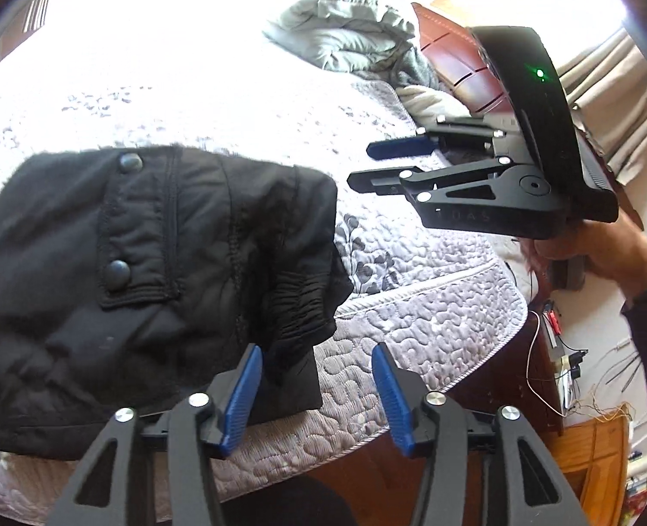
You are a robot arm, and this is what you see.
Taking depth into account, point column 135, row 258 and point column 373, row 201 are 35.5 centimeters apart.
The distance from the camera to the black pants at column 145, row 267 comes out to 12.8 centimeters.
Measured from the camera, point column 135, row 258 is 12.6 centimeters away.
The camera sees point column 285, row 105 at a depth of 46.9 centimeters.
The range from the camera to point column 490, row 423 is 5.9 centimeters.
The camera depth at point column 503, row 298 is 51.2 centimeters.
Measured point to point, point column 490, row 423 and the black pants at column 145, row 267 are 17.7 centimeters apart.
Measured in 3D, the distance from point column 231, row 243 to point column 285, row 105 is 44.0 centimeters.
